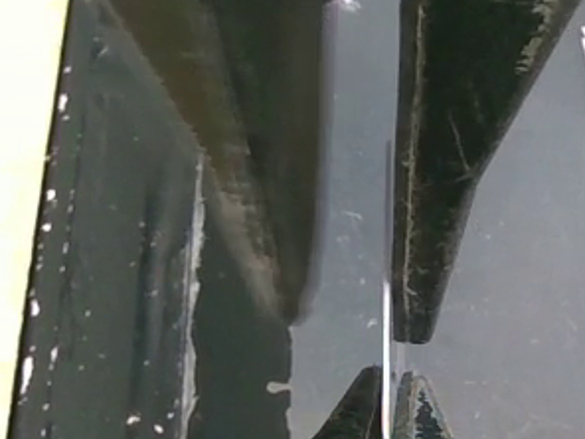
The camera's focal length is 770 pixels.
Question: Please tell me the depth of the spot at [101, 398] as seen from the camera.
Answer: From the viewpoint of this photo, the spot at [101, 398] is 12.3 inches away.

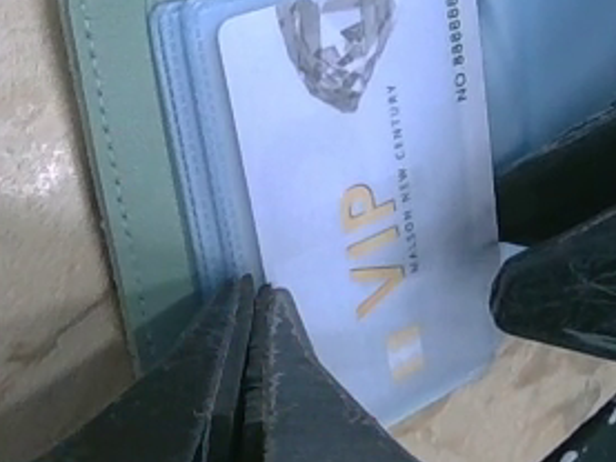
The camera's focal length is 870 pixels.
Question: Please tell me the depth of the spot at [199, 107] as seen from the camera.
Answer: From the viewpoint of this photo, the spot at [199, 107] is 5.3 inches away.

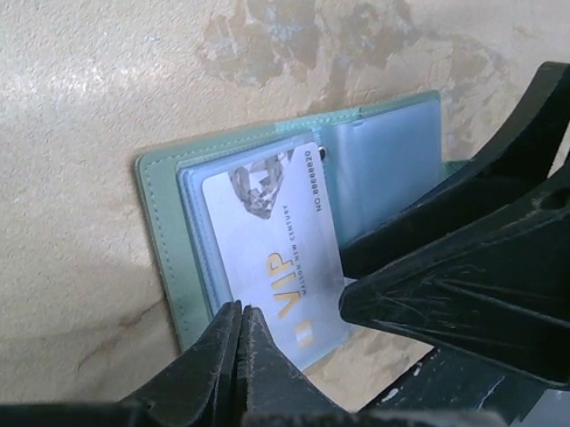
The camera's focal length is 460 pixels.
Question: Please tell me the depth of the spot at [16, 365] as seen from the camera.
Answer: From the viewpoint of this photo, the spot at [16, 365] is 5.0 inches away.

